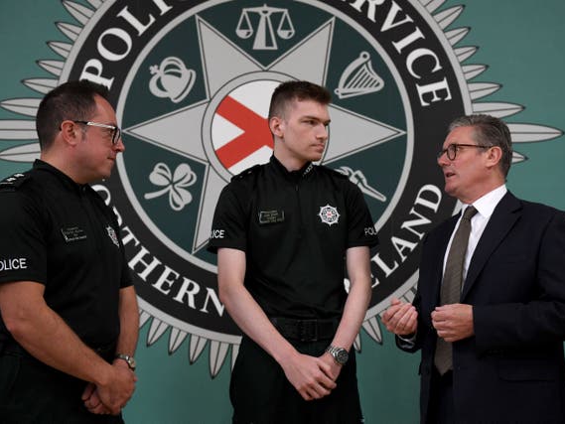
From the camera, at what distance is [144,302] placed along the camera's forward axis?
10.7 ft

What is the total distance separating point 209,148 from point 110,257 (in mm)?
1374

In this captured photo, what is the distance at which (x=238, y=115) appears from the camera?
3.34 metres

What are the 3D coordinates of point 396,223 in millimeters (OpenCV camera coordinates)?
(580, 61, 3293)

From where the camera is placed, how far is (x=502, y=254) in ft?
6.69

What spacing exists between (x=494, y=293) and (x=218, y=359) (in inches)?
64.4

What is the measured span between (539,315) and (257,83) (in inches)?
76.5

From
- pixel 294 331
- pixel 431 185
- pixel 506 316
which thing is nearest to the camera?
pixel 506 316

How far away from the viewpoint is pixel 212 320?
3.26m

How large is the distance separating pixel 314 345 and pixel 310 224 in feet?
1.48

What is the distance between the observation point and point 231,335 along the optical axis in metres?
3.24

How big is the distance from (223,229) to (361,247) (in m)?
0.54

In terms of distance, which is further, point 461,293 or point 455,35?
point 455,35

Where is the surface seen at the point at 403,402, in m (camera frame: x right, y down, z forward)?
(0.60, 0.95, 3.23)

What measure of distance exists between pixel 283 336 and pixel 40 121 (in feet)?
3.60

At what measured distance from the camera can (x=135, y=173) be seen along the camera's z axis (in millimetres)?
3323

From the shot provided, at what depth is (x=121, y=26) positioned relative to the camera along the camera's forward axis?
3368 millimetres

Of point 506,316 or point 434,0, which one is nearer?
point 506,316

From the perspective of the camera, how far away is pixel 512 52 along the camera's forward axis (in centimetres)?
333

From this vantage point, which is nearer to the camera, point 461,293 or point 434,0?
point 461,293

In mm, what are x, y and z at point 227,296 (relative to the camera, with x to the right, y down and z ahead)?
(-201, 311, 2386)

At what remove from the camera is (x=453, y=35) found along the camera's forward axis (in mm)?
3335

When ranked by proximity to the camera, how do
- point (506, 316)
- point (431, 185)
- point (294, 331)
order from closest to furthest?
point (506, 316)
point (294, 331)
point (431, 185)
